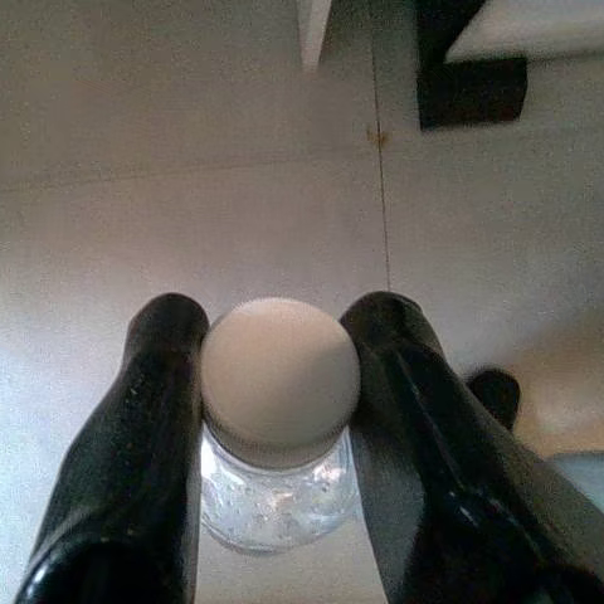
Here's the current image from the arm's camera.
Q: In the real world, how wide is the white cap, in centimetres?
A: ~2.5 centimetres.
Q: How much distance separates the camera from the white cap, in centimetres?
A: ~8.3 centimetres.
